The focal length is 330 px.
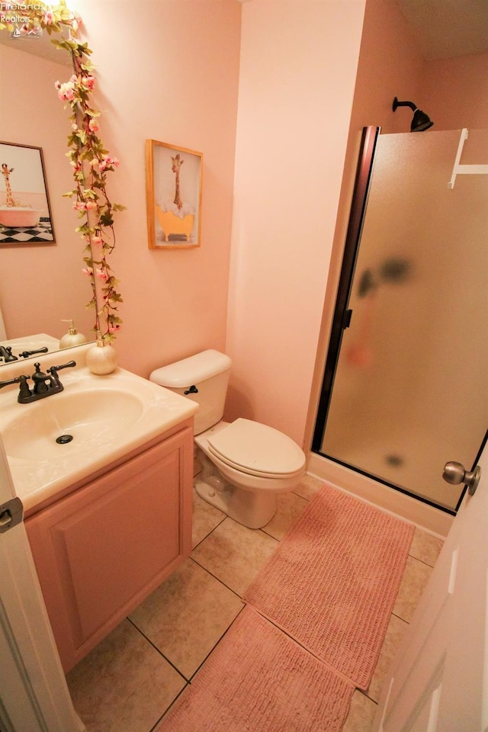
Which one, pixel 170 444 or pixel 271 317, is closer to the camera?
pixel 170 444

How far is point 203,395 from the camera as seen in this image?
1687mm

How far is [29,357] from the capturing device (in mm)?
1178

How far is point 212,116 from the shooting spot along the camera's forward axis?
1.56m

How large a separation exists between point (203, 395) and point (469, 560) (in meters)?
1.27

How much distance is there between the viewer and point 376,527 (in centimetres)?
175

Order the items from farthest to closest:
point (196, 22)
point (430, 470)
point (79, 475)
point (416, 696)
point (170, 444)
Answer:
point (430, 470) > point (196, 22) > point (170, 444) > point (79, 475) > point (416, 696)

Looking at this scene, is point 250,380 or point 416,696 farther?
point 250,380

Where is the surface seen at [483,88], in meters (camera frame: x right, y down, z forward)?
(1.34, -1.55, 1.86)

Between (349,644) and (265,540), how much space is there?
53cm

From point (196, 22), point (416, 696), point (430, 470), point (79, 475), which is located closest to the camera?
point (416, 696)

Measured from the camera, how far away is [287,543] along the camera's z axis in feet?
5.36

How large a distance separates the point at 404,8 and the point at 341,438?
209cm

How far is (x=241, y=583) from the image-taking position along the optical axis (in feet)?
4.70

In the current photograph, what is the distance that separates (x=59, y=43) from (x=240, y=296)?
124cm

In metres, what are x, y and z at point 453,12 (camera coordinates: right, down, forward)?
(0.93, -1.57, 1.48)

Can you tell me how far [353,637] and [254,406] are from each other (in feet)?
4.00

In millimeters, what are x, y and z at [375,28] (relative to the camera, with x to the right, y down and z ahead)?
(531, -1362, 1338)

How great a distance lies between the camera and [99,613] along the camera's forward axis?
1.01m

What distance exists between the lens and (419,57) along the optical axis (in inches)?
73.4

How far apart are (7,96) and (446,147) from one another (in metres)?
1.56

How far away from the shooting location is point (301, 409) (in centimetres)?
193

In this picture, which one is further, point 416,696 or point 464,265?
point 464,265
